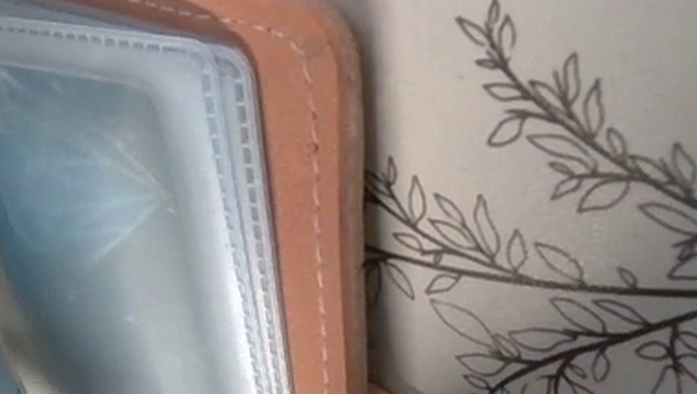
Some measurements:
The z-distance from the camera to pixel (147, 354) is 4.1 inches.
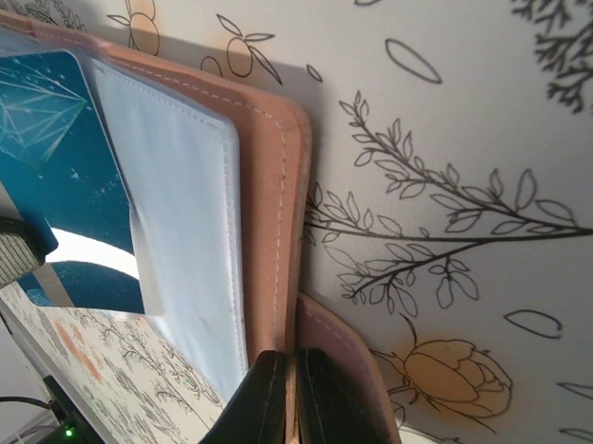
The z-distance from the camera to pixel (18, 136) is 4.1 inches.
